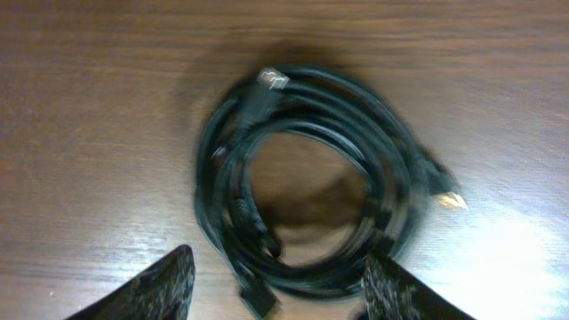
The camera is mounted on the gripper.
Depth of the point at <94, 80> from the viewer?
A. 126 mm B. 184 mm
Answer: B. 184 mm
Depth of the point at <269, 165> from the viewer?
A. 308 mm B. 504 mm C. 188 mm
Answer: C. 188 mm
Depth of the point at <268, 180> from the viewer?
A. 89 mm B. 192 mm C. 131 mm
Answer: B. 192 mm
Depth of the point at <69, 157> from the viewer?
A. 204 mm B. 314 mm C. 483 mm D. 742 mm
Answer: A. 204 mm
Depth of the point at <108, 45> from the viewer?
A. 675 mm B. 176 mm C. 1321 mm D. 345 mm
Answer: B. 176 mm
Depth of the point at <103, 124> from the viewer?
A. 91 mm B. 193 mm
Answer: B. 193 mm
